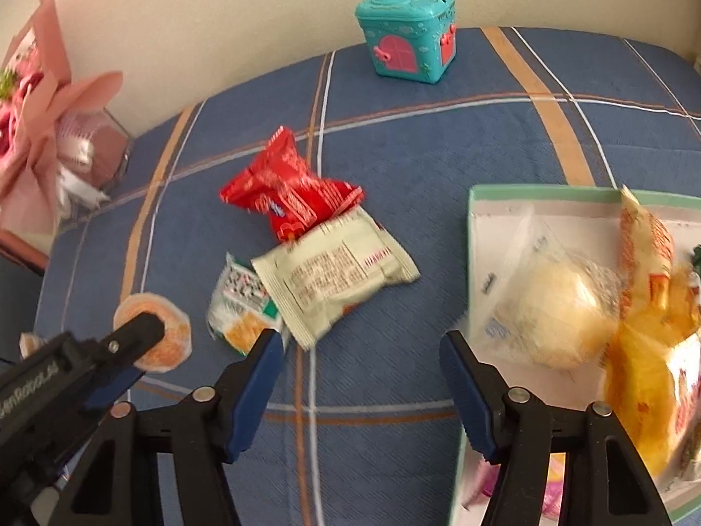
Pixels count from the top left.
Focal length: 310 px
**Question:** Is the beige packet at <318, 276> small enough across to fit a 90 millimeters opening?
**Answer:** yes

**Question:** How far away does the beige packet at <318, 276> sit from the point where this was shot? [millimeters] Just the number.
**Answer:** 172

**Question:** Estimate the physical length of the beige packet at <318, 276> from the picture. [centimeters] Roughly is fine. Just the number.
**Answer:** 8

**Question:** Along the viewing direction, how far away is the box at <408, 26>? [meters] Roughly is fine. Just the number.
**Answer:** 0.20

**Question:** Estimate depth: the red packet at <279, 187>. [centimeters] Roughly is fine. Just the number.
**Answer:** 19

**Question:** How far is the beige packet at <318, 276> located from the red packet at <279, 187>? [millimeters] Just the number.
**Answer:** 63

